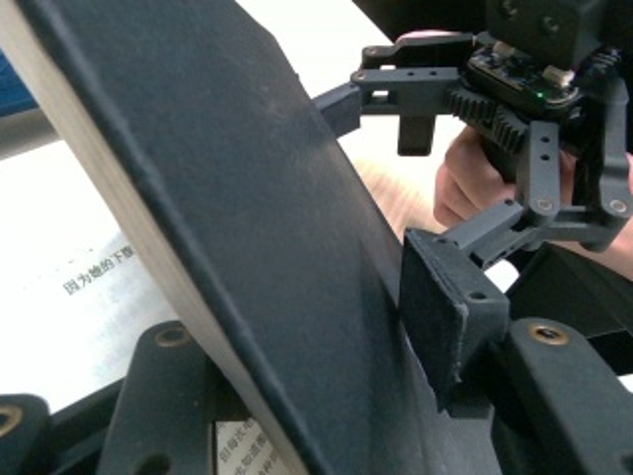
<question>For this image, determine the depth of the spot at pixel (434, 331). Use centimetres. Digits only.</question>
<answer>8.1</answer>
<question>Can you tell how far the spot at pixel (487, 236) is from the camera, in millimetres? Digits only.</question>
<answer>144</answer>
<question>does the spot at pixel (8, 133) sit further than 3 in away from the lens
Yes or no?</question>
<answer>yes</answer>
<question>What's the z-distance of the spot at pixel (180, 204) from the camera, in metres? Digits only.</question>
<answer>0.047</answer>
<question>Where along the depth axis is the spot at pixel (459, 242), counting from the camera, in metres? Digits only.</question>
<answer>0.140</answer>
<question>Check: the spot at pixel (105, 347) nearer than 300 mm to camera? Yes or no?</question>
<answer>yes</answer>
